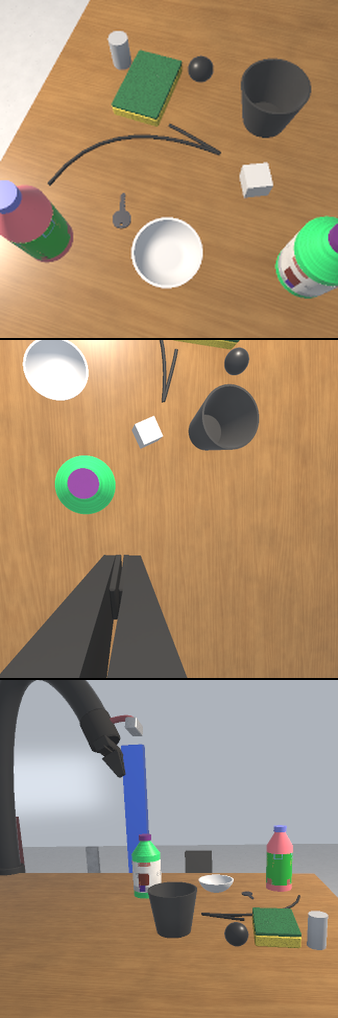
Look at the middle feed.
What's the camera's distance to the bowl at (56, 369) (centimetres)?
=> About 32.6 centimetres.
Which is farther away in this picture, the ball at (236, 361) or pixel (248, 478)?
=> Pixel (248, 478).
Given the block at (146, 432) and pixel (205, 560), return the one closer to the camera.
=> The block at (146, 432).
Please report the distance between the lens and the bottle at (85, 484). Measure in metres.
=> About 0.215 metres.
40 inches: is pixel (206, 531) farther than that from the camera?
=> No.
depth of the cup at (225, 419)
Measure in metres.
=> About 0.399 metres.
